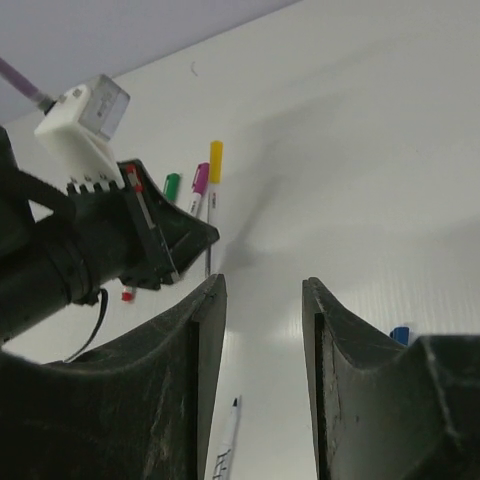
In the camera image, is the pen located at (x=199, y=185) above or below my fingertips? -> above
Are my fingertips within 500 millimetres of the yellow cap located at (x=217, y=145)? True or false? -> true
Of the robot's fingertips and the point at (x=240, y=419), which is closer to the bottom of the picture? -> the point at (x=240, y=419)
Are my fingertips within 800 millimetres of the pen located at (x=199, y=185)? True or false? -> true
